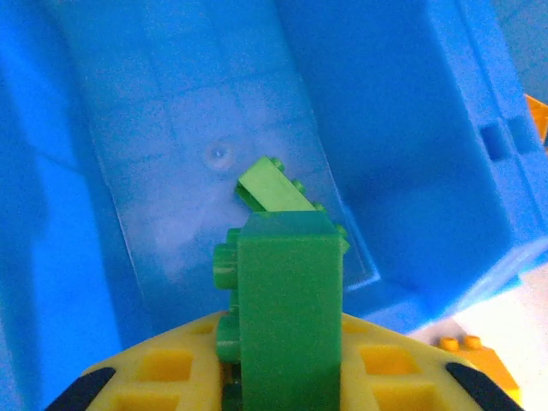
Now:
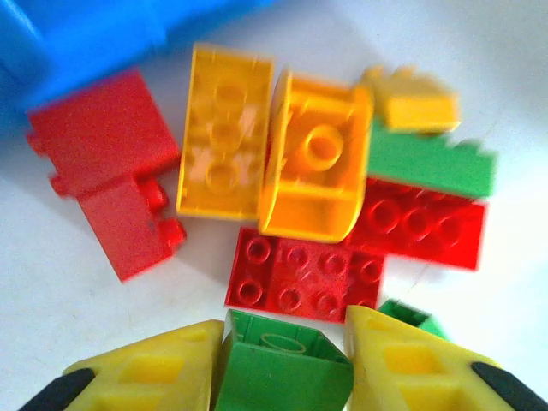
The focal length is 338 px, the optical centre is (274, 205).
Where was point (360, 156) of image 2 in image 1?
out of view
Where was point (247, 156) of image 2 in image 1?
out of view
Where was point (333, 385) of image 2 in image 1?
on the gripper
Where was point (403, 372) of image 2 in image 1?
on the gripper
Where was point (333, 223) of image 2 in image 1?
out of view
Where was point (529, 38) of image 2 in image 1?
out of view
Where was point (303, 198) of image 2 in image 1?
out of view
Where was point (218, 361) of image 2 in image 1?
on the gripper
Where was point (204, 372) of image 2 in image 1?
on the gripper
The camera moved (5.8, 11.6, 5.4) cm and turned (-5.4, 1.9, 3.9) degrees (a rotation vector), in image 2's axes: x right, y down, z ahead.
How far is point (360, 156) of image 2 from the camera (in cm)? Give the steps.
Same point in image 1: out of view, so can't triangulate
Depth ≈ 11.8 cm
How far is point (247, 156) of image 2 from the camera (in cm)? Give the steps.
Same point in image 1: out of view, so can't triangulate
Depth ≈ 13.0 cm
